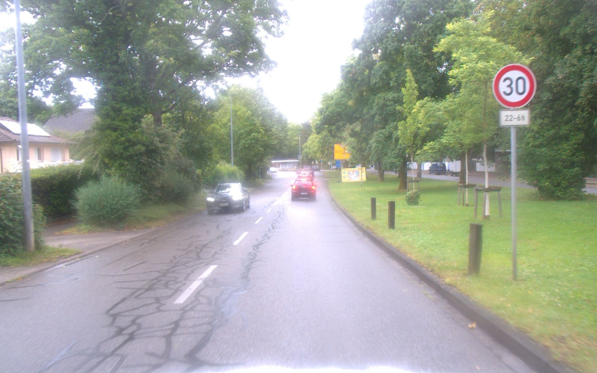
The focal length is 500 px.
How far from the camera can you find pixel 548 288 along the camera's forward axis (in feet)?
21.6

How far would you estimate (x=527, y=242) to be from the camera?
454 inches

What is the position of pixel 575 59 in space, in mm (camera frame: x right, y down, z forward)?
(12225, -5337, 22099)

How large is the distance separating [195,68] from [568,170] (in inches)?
724

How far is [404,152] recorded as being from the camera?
3525cm

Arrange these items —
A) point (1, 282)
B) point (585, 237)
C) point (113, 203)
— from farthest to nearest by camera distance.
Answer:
1. point (113, 203)
2. point (585, 237)
3. point (1, 282)

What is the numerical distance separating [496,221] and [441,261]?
25.6 feet

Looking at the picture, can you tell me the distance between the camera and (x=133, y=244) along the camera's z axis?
13800mm

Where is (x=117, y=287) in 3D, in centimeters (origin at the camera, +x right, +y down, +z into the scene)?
(-270, 145, 759)

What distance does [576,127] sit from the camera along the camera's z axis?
24898mm

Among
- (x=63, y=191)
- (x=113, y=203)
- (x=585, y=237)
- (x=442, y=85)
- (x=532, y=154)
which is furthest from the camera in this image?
(x=442, y=85)

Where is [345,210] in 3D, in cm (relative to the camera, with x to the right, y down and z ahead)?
(215, 104, 2326)

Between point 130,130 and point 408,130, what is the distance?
18.8m

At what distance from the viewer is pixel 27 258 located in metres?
10.7

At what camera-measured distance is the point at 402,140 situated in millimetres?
35196

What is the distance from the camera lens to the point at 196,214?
2497cm

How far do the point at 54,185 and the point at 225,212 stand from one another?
8.14 m

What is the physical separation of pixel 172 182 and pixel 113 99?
676 centimetres

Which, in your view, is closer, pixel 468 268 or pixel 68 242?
pixel 468 268

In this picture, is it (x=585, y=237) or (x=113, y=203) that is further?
(x=113, y=203)

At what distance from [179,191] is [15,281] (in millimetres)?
16977

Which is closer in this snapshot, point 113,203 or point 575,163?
point 113,203

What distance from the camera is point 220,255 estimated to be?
33.7 feet
